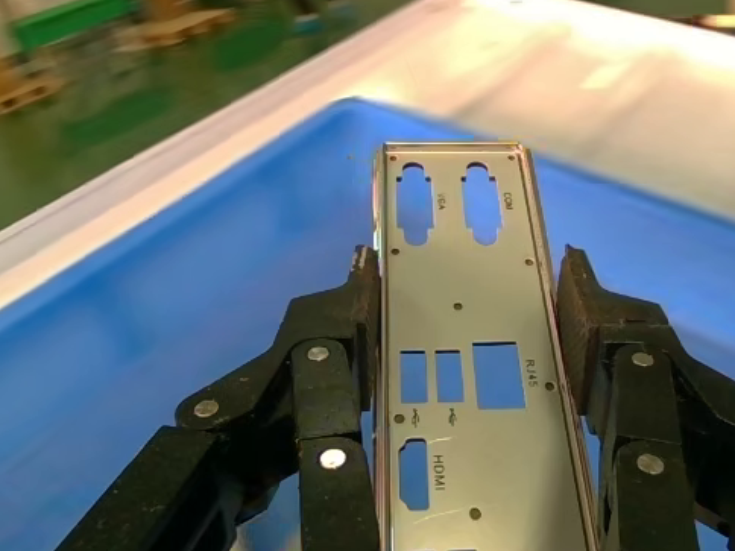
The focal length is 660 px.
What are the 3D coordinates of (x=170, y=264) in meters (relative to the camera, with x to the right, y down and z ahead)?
(-0.110, -0.006, 0.386)

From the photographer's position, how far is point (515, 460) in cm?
13.9

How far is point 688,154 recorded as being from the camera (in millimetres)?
468

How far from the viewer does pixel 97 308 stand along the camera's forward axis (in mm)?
360

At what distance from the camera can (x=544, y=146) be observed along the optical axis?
492 millimetres

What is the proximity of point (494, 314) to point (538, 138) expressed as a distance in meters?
0.373

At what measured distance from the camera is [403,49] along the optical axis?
644 millimetres

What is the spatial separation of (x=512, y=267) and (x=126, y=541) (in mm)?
114

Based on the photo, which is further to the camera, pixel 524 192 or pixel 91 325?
pixel 91 325

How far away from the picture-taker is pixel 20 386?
1.120ft

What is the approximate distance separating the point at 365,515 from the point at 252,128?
500mm

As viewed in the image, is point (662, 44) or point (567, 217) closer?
point (567, 217)

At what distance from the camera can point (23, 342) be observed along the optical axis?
33.4 cm

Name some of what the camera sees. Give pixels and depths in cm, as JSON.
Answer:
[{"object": "tray floor", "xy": [97, 395], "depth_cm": 37.0}]

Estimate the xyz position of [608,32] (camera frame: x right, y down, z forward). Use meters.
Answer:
(0.234, -0.236, 0.615)

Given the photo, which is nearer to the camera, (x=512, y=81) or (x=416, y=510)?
(x=416, y=510)

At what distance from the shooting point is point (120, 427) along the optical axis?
1.159 ft

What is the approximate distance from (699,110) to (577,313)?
454mm
